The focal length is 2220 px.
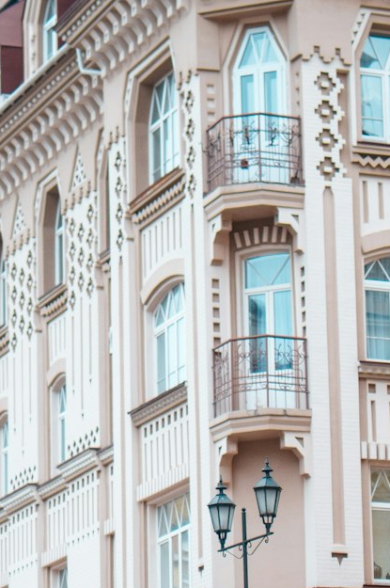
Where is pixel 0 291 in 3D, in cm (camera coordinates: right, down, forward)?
(-399, -6, 4554)

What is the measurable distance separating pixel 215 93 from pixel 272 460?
5.89 meters

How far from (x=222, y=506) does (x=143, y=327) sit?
884cm

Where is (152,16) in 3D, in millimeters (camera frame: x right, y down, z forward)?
(-690, -4526, 36449)

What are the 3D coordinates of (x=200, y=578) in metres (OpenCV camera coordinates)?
(0.08, 4.28, 33.26)

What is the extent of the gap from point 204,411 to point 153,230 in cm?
410

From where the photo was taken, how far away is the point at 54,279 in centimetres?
4226

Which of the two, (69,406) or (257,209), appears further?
(69,406)

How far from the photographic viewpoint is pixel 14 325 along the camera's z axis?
43761 mm

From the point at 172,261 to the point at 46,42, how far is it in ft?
31.0

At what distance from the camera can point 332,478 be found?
32899 millimetres

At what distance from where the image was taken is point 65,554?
131 ft

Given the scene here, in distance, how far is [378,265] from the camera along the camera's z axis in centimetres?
3447

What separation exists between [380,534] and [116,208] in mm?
8053

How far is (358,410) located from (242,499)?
7.22ft

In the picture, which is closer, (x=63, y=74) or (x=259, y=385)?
(x=259, y=385)

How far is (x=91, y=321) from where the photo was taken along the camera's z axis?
39.3 metres

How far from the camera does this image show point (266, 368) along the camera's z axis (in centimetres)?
3348

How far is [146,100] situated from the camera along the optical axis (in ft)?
124

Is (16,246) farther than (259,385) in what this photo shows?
Yes

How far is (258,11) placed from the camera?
115ft
